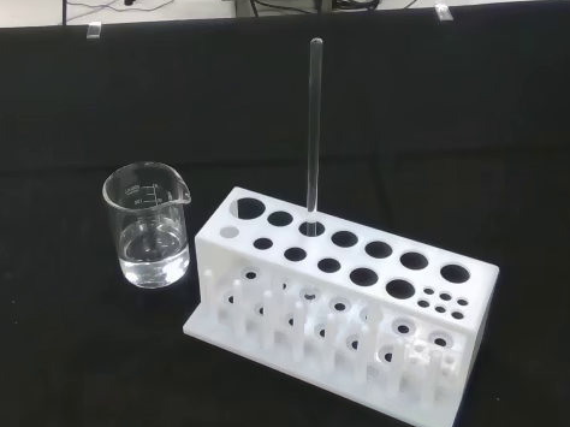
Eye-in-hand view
Q1. In terms of distance from the camera, by what margin does the point at x=364, y=138 exceed the point at x=301, y=298 in cm?
A1. 26.2

Q2. camera to the point at x=445, y=185 distance pls
Give it in cm.
A2. 78.4

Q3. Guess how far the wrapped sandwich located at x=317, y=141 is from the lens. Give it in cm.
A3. Can't see any wrapped sandwich.

